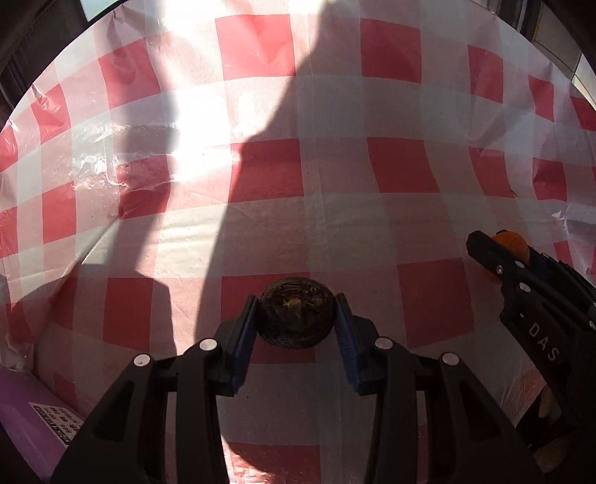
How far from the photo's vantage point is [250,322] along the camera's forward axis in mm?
97

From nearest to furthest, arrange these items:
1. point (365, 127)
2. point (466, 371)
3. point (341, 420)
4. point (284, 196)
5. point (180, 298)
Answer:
point (466, 371), point (341, 420), point (180, 298), point (284, 196), point (365, 127)

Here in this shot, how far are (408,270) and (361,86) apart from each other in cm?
15.5

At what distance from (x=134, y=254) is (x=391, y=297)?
176 mm

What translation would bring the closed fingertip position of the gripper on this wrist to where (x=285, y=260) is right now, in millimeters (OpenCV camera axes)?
(-6, -26, 0)

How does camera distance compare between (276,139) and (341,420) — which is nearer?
(341,420)

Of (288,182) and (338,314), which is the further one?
(288,182)

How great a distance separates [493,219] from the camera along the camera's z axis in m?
0.132

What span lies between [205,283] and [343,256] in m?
0.083

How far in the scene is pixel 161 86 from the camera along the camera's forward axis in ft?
0.433

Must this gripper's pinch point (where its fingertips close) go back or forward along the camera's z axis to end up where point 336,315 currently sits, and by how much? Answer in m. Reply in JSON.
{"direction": "back", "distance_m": 0.026}

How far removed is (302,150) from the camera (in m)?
0.162

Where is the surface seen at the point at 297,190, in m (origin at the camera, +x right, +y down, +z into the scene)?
(0.000, -0.036, 0.149)

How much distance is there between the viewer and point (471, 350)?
0.329ft

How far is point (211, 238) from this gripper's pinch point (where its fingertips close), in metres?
0.068

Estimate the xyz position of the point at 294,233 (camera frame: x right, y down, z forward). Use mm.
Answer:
(-2, -7, 137)

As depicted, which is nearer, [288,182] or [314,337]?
[314,337]

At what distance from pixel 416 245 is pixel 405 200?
0.033 metres

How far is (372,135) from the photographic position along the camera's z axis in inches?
6.52

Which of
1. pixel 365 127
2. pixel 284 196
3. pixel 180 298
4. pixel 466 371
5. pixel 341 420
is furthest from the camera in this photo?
pixel 365 127

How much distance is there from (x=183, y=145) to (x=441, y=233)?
0.689 feet

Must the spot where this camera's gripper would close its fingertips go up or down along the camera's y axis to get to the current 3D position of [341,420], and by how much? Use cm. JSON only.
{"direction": "down", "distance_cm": 5.7}

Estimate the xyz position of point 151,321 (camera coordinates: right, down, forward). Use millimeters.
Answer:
(-93, 48, 120)

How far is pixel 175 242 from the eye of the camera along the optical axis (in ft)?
0.460

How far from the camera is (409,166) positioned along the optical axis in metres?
0.153

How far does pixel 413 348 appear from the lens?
106 mm

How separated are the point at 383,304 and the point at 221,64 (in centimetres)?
20.4
